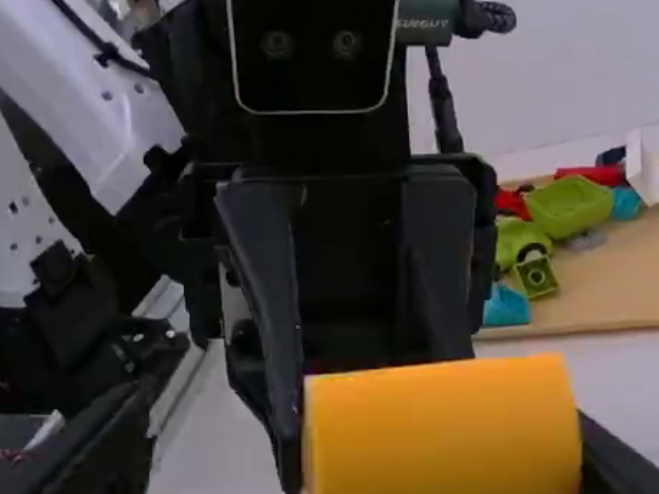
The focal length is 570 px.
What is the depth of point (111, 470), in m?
0.08
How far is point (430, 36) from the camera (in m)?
0.16
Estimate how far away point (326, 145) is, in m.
0.19
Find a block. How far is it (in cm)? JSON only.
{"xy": [444, 448], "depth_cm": 6.8}
